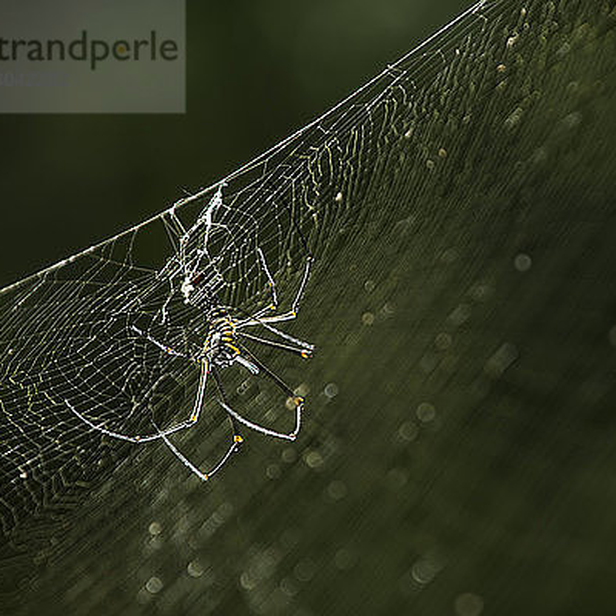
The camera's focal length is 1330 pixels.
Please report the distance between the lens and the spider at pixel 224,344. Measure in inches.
19.8 inches
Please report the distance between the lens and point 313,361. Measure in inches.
19.4 inches
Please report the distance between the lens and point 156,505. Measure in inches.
19.7 inches
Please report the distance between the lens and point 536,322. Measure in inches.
16.7 inches
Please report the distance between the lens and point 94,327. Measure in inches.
20.3 inches
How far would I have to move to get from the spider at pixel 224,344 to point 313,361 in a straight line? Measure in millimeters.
36 millimeters
